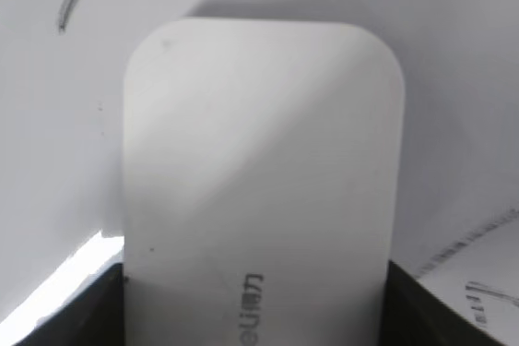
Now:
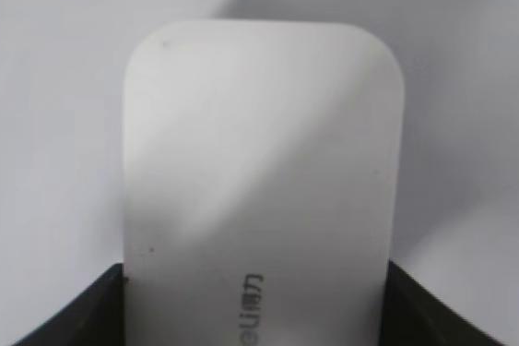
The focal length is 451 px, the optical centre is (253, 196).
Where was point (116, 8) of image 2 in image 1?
out of view
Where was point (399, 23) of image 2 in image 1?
out of view
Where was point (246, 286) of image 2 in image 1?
moved
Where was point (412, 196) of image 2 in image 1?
out of view
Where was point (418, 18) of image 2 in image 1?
out of view
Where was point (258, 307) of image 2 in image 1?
moved
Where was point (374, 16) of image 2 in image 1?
out of view
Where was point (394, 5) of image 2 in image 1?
out of view
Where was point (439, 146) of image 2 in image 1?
out of view
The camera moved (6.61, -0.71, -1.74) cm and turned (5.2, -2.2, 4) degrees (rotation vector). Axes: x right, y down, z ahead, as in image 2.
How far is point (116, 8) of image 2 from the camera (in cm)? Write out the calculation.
Same point in image 1: out of view, so can't triangulate
Depth by eye ≈ 14.7 cm
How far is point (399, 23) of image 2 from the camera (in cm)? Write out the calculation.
Same point in image 1: out of view, so can't triangulate
Depth by eye ≈ 15.1 cm
